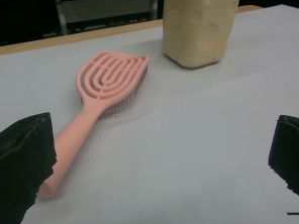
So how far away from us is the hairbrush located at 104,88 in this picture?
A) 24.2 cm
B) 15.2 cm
A
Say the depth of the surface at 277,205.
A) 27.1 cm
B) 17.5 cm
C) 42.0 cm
B
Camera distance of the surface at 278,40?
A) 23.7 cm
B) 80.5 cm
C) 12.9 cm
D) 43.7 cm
D
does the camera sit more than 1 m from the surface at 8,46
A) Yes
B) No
B
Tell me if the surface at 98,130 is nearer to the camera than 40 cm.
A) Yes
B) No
A
